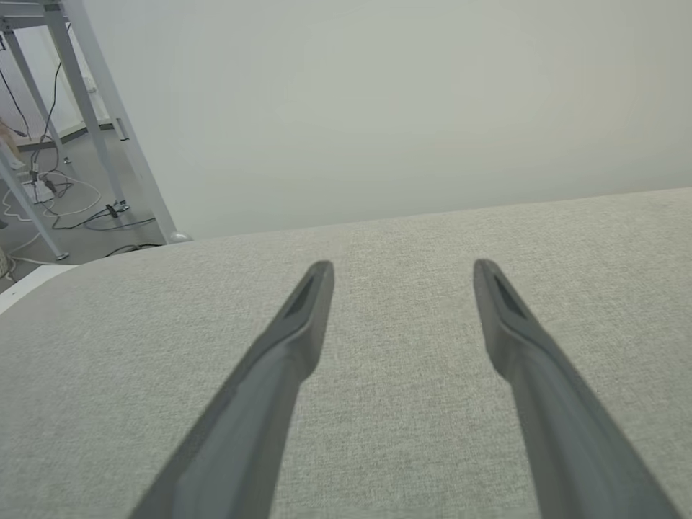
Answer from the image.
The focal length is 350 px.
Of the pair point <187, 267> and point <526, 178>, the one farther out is point <526, 178>.
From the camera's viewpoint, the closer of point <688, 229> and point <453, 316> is point <453, 316>.
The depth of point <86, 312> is 33.3 cm.
